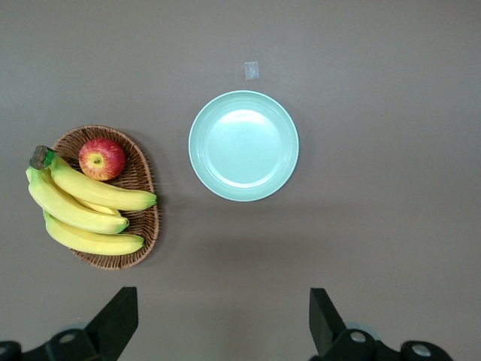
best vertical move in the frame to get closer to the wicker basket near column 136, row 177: up
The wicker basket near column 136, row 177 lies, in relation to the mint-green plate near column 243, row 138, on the left side of it in the image.
